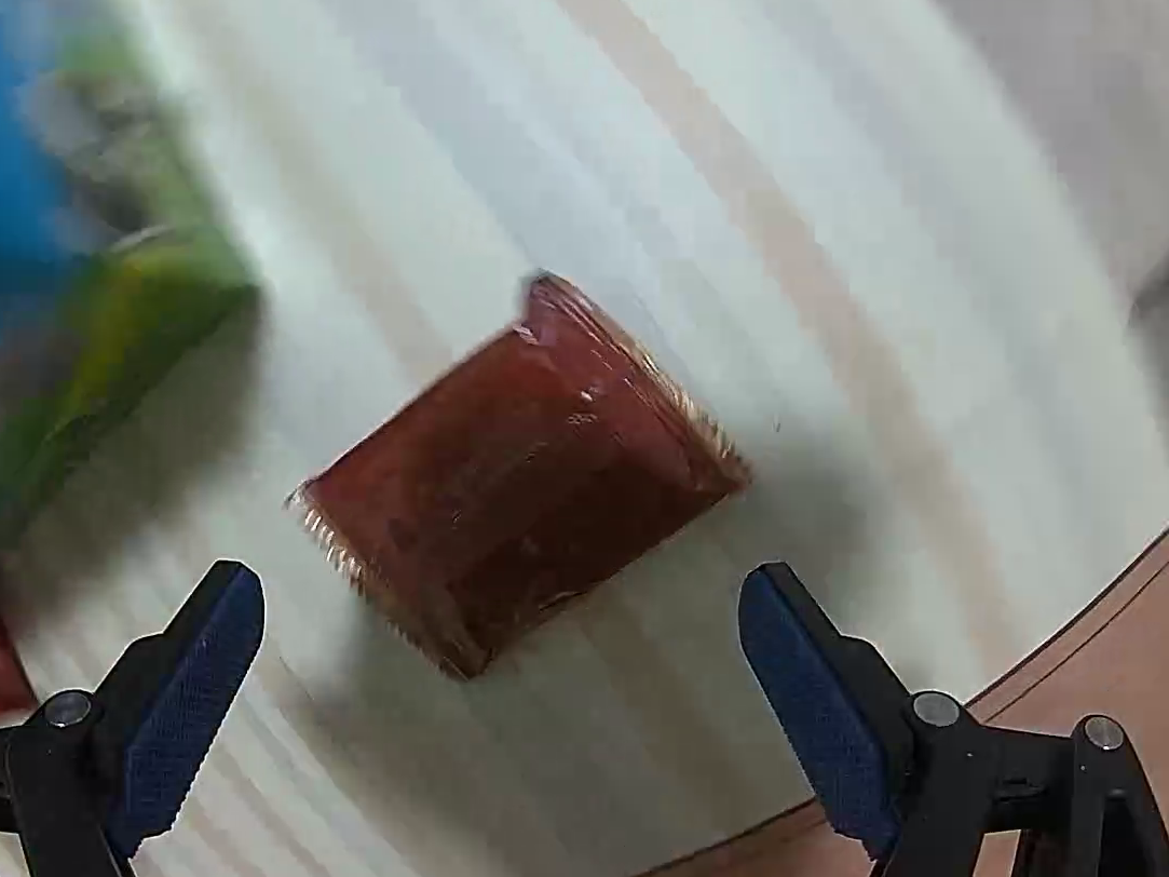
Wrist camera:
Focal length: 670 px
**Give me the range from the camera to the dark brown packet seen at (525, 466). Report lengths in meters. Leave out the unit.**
0.150

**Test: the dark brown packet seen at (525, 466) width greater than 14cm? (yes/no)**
No

